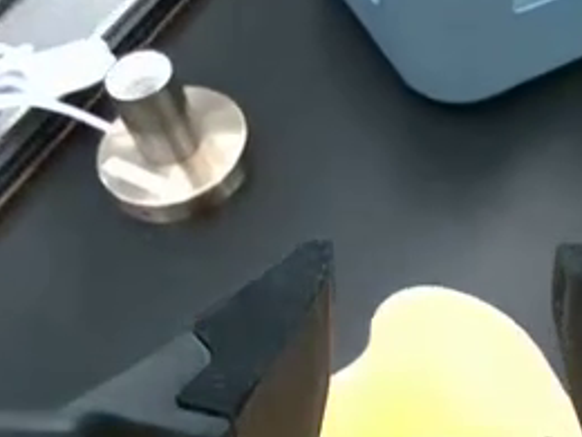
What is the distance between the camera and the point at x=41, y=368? Roughly 43.4 cm from the viewpoint.
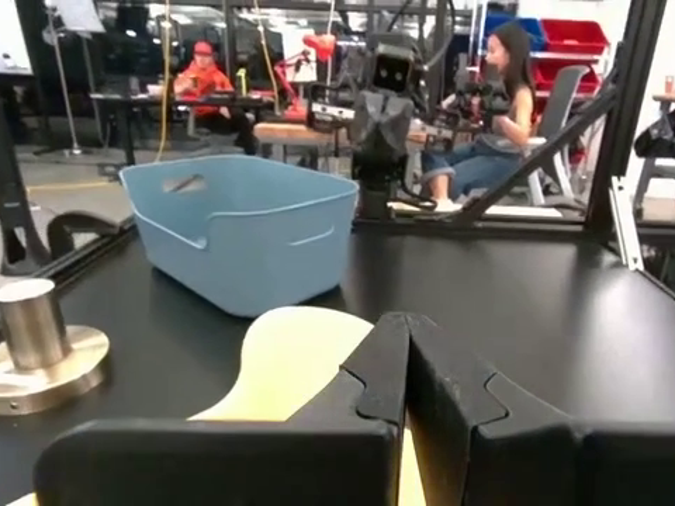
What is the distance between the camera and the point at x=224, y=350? Roughly 44.2 cm from the viewpoint.
